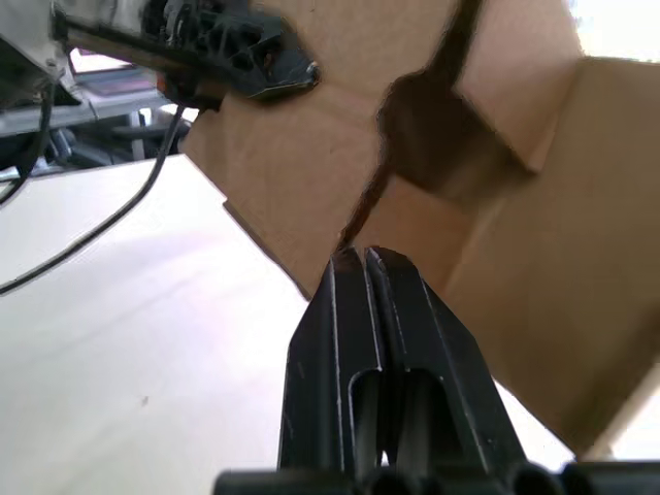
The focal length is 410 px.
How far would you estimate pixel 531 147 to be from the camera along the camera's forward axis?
4.29 inches

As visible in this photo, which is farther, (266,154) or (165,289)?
(165,289)

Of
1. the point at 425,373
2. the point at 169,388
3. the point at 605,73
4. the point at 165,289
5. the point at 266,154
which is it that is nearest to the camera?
the point at 425,373

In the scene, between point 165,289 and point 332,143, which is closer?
point 332,143

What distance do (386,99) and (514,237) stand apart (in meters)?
0.052

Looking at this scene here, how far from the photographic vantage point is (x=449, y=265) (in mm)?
121

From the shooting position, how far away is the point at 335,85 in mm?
118

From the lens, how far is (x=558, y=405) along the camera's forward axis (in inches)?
3.53

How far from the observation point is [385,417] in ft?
0.210

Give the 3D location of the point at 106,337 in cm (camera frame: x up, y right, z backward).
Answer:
(-7.6, -17.9, -32.0)

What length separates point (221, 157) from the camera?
0.156 metres

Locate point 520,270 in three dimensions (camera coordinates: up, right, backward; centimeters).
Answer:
(-0.8, 5.2, -10.9)

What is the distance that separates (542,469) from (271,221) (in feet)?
0.319

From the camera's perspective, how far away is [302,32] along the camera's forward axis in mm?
127

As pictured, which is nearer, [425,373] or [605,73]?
[425,373]

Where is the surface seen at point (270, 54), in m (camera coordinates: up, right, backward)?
(0.062, -0.020, -0.133)

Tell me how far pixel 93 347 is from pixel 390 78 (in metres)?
0.314

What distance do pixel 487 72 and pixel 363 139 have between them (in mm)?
34

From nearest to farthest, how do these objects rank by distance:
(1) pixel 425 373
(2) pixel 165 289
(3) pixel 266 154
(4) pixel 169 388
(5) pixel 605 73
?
(1) pixel 425 373, (5) pixel 605 73, (3) pixel 266 154, (4) pixel 169 388, (2) pixel 165 289

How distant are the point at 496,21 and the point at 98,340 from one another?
0.343m

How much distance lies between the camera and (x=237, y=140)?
0.148 meters

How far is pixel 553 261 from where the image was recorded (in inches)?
4.08

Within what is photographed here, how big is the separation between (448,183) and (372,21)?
0.050 m
